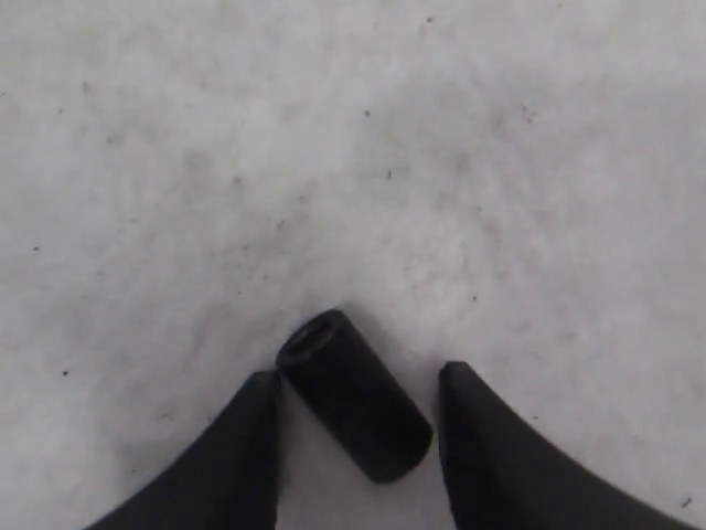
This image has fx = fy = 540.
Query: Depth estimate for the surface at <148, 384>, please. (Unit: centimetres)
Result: 12
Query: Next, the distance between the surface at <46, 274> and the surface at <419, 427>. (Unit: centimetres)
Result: 8
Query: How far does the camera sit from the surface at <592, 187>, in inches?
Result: 5
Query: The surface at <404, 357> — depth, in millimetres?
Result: 125
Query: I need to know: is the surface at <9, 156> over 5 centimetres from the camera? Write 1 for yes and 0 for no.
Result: 1
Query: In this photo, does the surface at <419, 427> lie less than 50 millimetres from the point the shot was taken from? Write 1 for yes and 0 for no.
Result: 0
